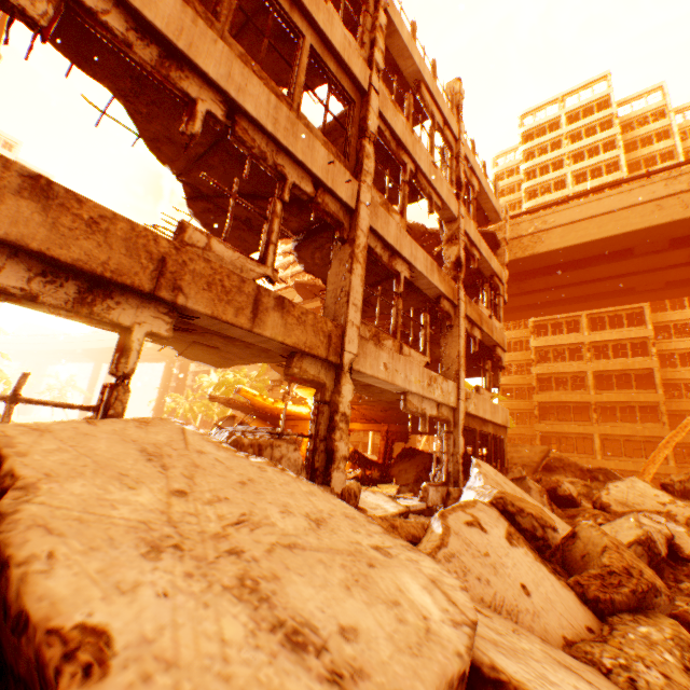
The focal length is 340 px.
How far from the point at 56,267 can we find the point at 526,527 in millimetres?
6628

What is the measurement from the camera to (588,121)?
4091 cm

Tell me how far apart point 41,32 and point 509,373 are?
5212cm

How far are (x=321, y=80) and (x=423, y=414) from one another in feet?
25.4

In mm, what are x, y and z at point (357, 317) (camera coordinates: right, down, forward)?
(221, -490, 6148)

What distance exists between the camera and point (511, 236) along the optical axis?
79.8ft

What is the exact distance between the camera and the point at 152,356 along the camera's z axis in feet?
228

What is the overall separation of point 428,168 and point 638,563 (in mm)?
9450

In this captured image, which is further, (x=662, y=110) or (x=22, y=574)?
(x=662, y=110)

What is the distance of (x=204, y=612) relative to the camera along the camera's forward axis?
3.84 ft

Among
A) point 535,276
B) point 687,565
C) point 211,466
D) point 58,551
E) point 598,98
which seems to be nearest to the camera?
point 58,551

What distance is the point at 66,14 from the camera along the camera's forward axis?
4.11 meters

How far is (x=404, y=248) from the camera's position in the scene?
8.01m

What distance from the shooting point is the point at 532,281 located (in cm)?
2686

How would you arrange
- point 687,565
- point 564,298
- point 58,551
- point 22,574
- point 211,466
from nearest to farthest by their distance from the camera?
point 22,574 → point 58,551 → point 211,466 → point 687,565 → point 564,298

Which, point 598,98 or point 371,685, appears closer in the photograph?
point 371,685

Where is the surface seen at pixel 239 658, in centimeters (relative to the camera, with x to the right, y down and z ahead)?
(-32, 95, 105)

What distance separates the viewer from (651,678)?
3.07m

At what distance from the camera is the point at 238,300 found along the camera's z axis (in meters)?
4.35

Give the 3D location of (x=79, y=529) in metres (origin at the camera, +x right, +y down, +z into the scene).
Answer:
(-1.04, 0.72, 1.35)

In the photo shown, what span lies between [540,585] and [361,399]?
8232 millimetres

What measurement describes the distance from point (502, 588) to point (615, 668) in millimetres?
1028

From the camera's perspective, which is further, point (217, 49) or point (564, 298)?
point (564, 298)
